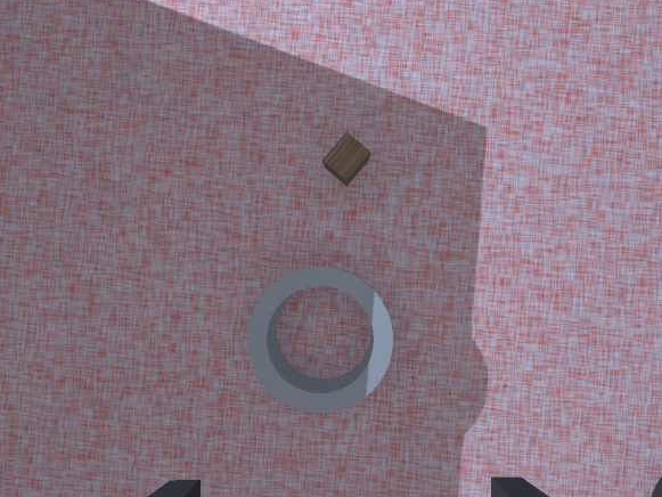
(1) Depth to the block located at 346,159, please. No need to be exact.
Solution: about 38 cm
(2) What's the distance from my viewpoint to the spot at pixel 284,372? No need to be exact.
Solution: about 38 cm
(3) How far away from the viewer does the spot at pixel 81,420 sit? No need to be exact.
Solution: about 42 cm
(4) Checking: how far is the spot at pixel 414,295 from my camera right now? No need to be exact.
Solution: about 41 cm
(5) If I drew a straight line from the block located at 346,159 to the spot at pixel 299,360, how long would it be? No need to be exact.
Solution: about 16 cm
